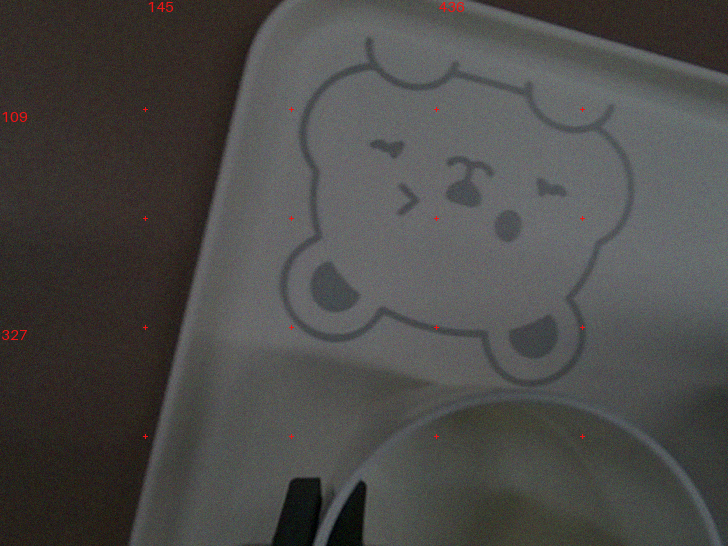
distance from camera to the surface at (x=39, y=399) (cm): 20
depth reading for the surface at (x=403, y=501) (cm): 19
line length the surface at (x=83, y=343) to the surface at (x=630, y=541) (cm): 16
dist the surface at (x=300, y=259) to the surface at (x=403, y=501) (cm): 8
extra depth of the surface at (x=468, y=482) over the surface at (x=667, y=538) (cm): 5
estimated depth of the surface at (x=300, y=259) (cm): 20
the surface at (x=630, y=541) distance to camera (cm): 16
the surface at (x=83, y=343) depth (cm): 20
